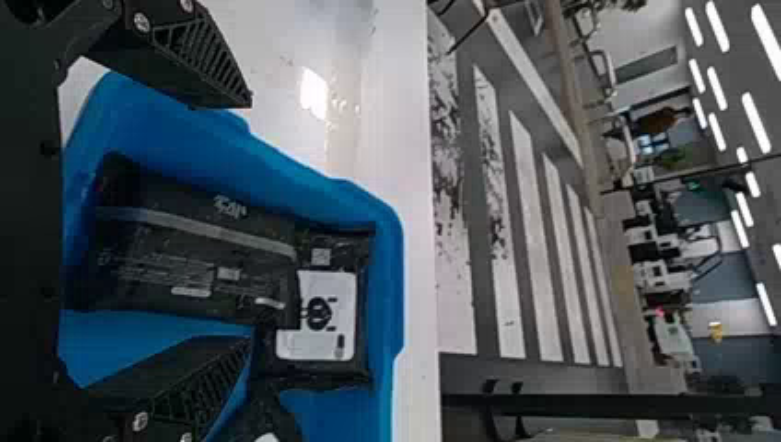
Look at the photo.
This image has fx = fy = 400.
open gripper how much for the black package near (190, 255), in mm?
Approximately 79 mm.
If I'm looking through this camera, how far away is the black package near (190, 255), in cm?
I'd say 24.8 cm.
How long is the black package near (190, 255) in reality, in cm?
Estimated 12.7 cm.
